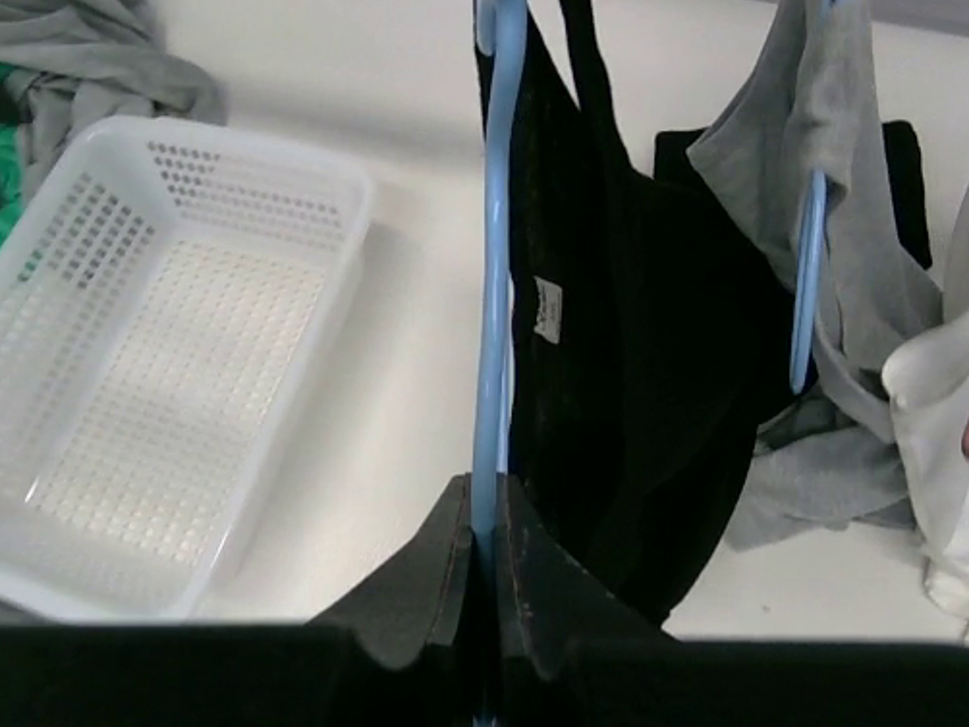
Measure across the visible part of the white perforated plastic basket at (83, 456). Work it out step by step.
True size ≈ 35.6 cm
Edges: (18, 603), (221, 128)
Apparent size = √((221 − 18)² + (603 − 128)²) = 517 px
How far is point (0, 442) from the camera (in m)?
0.562
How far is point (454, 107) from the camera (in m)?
0.680
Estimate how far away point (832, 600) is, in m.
0.480
